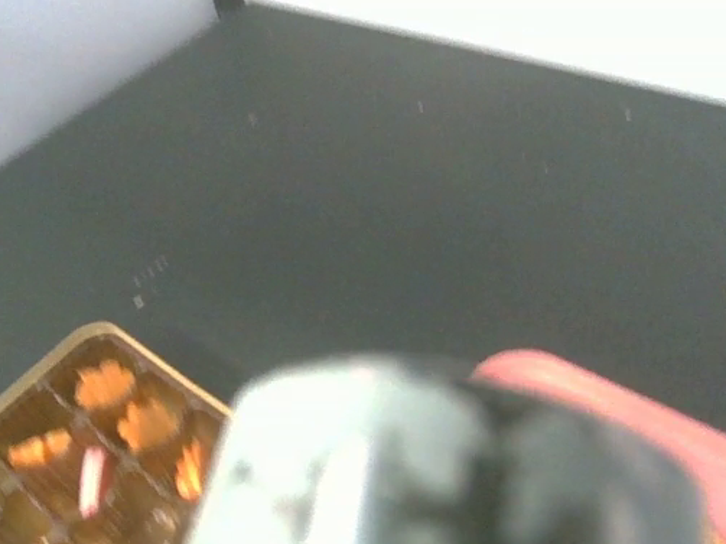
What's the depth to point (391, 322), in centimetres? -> I'd estimate 40.5 cm.
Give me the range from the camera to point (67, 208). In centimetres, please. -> 53.3 cm.
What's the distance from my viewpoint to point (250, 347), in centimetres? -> Maybe 40.5 cm.
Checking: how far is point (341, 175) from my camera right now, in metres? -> Close to 0.512 m.
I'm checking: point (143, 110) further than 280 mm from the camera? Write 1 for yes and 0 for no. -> 1
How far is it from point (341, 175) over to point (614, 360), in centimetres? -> Somewhere around 25.2 cm.
